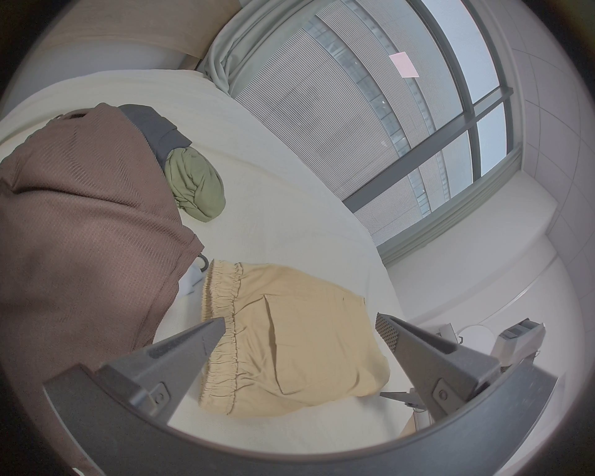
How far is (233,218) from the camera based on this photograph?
0.897 ft

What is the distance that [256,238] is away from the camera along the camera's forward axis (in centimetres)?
29.0

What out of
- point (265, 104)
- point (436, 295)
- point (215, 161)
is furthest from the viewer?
point (436, 295)

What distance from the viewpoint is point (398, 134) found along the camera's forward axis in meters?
1.068

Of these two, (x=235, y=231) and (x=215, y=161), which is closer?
(x=235, y=231)

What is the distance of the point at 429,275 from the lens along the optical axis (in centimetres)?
161.2

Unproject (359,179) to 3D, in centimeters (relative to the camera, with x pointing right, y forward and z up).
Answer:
(57.3, 137.9, 54.3)

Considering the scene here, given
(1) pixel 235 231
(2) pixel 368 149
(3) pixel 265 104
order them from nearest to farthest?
(1) pixel 235 231 → (3) pixel 265 104 → (2) pixel 368 149

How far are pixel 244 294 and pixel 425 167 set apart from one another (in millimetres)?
1801

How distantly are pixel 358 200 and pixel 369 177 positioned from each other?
0.802 ft

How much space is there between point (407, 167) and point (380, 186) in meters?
0.306

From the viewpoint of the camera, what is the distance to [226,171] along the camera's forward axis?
321 millimetres

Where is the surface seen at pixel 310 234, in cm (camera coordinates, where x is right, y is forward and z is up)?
(4.1, 47.3, 1.3)

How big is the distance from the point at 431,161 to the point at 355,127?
848 millimetres

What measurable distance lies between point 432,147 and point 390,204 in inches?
27.34

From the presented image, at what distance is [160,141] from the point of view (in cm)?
16.3

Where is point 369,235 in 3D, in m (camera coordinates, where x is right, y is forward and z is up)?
(0.722, 1.516, 0.025)

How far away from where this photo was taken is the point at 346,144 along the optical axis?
1139mm

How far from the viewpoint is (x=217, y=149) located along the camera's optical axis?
1.091ft

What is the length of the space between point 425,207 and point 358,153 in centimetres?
107.4

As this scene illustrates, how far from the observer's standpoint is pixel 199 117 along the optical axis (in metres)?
0.340

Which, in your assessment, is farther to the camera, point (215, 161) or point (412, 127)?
point (412, 127)

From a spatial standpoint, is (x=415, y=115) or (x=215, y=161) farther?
(x=415, y=115)
